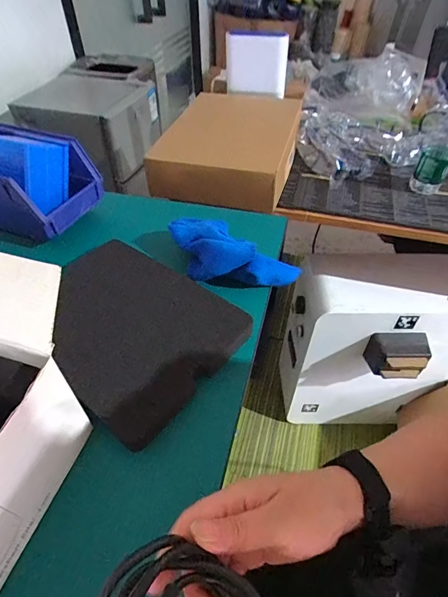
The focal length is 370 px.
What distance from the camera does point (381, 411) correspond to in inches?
42.52

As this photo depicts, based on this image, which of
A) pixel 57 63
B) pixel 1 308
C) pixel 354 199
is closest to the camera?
pixel 1 308

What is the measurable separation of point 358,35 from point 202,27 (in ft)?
3.761

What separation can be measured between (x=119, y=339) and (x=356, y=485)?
0.943ft

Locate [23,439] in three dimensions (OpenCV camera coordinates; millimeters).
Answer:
(-147, 104, 273)

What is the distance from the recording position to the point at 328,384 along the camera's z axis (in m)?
0.976

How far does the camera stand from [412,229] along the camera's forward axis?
0.683 m

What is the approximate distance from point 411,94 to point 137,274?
767mm

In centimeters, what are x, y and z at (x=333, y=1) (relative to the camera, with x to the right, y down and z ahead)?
(50.7, -137.7, 171.9)

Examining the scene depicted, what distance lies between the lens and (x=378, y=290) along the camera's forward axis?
0.815 m

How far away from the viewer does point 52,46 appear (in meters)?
1.364

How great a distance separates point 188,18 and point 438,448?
2.476 meters

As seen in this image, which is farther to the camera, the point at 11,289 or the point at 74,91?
the point at 74,91

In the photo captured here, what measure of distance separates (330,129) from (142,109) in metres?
0.658

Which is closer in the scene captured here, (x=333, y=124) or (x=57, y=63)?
(x=333, y=124)

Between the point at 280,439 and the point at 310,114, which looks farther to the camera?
the point at 280,439

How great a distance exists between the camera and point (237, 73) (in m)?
0.863

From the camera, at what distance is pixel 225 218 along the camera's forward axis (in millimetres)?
668

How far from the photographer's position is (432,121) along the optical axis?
0.798m

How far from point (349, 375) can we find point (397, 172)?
1.617ft

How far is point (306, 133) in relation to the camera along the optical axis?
2.643 feet

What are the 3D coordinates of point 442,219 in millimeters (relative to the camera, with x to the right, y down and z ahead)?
(407, -148, 691)

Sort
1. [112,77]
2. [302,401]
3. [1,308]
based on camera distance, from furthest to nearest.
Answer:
[112,77] → [302,401] → [1,308]
